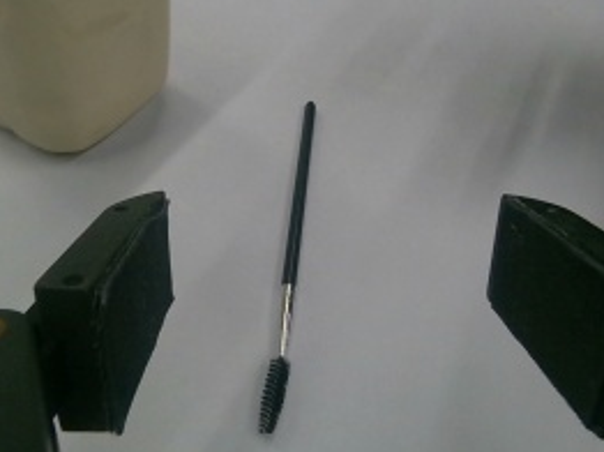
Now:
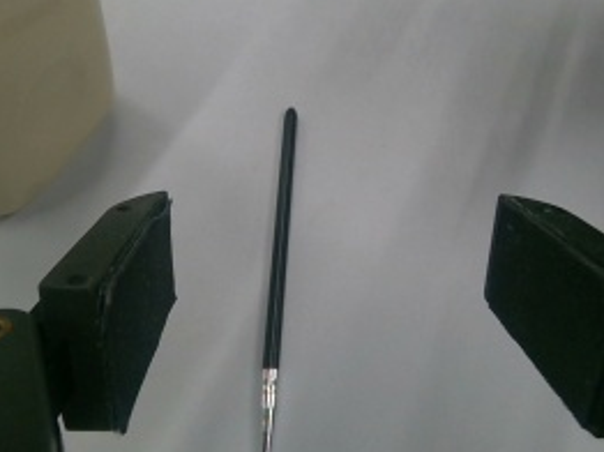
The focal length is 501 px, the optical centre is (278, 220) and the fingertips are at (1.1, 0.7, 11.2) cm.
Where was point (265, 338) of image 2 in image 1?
[285, 258]
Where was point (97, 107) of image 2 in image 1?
[153, 83]
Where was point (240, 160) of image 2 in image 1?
[266, 138]
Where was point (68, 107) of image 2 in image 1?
[132, 72]
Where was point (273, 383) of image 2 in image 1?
[289, 297]
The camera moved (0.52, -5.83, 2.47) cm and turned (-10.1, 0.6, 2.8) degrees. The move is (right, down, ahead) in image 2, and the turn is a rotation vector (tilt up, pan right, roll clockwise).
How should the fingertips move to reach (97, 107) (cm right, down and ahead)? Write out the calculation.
In image 1: (153, 83)
Lens distortion: small
Without the rotation = (153, 83) rotated by (10.1, -0.6, -2.8) degrees = (130, -11)
Shift in y = -11 - 107 = -118 px
Pixels from centre = -11 - 220 = -231 px
Depth = (focal length * move down - pixels from centre * move ahead) / shift = (501 * (-5.83) - (-231) * 2.47) / (-118) = (-2920.83 - (-570.57)) / (-118) = -2350.26 / (-118) = 19.9 cm
Right of the camera = (x - centre x) * depth / focal length = (97 - 278) * 19.9 / 501 = -7.2 cm
Down from the camera = (y - centre y) * depth / focal length = (107 - 220) * 19.9 / 501 = -4.5 cm
From the fingertips = (right, down, depth) - fingertips = (-7.2, -4.5, 19.9) - (1.1, 0.7, 11.2) = (-8.3, -5.2, 8.7) cm
Would closing now pinch that exact spot? no
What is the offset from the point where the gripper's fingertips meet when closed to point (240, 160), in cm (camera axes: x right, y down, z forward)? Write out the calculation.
In image 1: (266, 138)
Lens distortion: small
Without the rotation = (266, 138) rotated by (10.1, -0.6, -2.8) degrees = (254, 44)
Shift in y = 44 - 160 = -116 px
Pixels from centre = 44 - 220 = -176 px
Depth = (focal length * move down - pixels from centre * move ahead) / shift = (501 * (-5.83) - (-176) * 2.47) / (-116) = (-2920.83 - (-434.72)) / (-116) = -2486.11 / (-116) = 21.4 cm
Right of the camera = (x - centre x) * depth / focal length = (240 - 278) * 21.4 / 501 = -1.6 cm
Down from the camera = (y - centre y) * depth / focal length = (160 - 220) * 21.4 / 501 = -2.6 cm
From the fingertips = (right, down, depth) - fingertips = (-1.6, -2.6, 21.4) - (1.1, 0.7, 11.2) = (-2.7, -3.3, 10.2) cm
Would closing now pinch that exact spot? no
